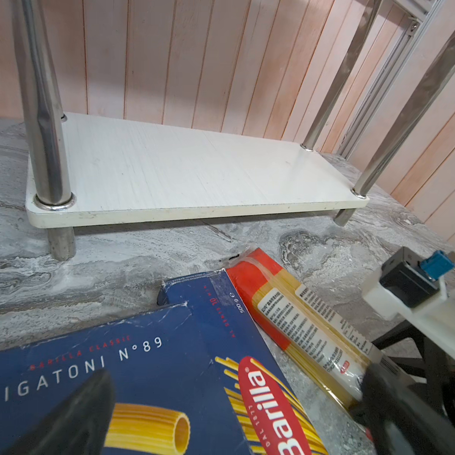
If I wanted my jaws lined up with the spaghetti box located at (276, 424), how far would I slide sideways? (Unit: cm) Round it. right: 3 centimeters
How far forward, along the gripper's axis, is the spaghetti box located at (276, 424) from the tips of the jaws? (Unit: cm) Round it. 4 centimeters
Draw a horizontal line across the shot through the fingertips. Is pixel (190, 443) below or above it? below
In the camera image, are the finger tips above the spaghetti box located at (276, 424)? yes
